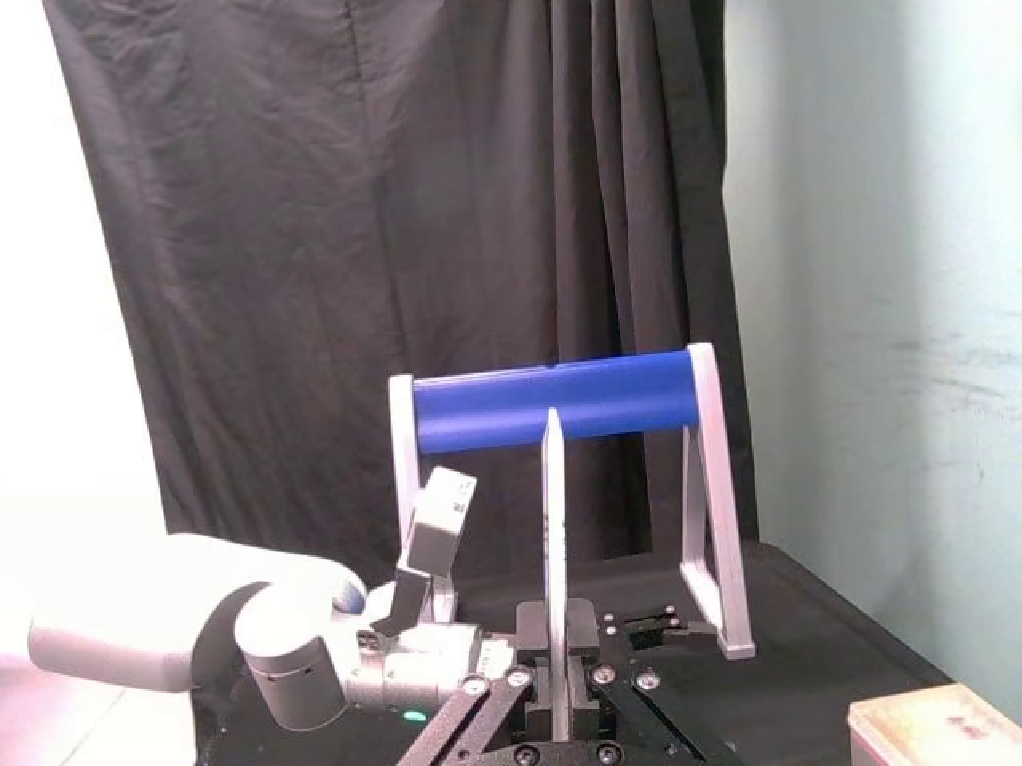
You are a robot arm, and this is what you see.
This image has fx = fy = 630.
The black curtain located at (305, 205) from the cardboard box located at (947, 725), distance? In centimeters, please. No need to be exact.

approx. 129 centimetres

